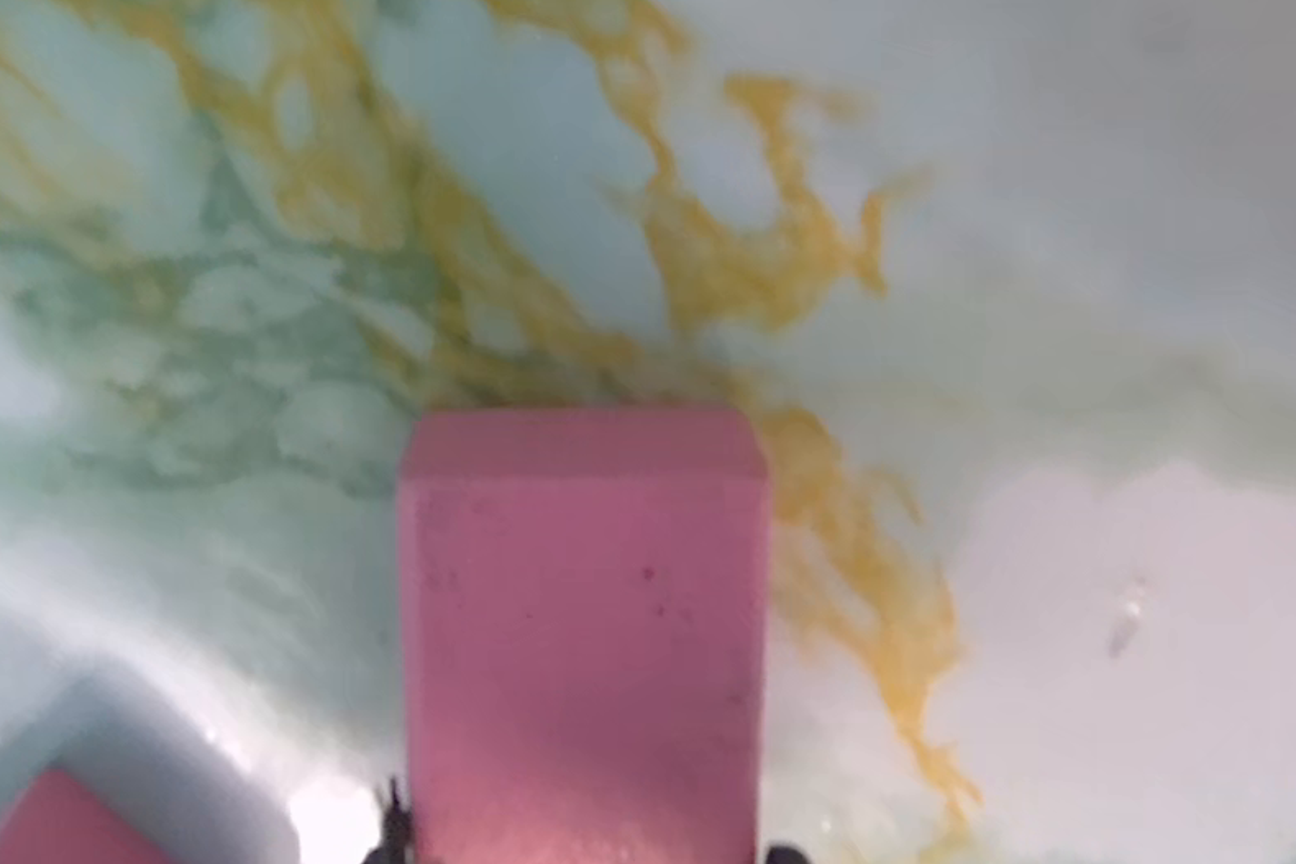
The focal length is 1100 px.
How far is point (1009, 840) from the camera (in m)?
0.108
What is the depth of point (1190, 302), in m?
0.097
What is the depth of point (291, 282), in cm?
9.1
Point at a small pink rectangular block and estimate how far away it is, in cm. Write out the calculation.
Location: (584, 523)
Endpoints: (414, 791), (757, 785)
Apparent size = √((757 − 414)² + (791 − 785)²) = 343 px
True size ≈ 2.6 cm
Depth = focal length × true size ÷ apparent size = 1100 × 2.6 ÷ 343 = 8.3 cm
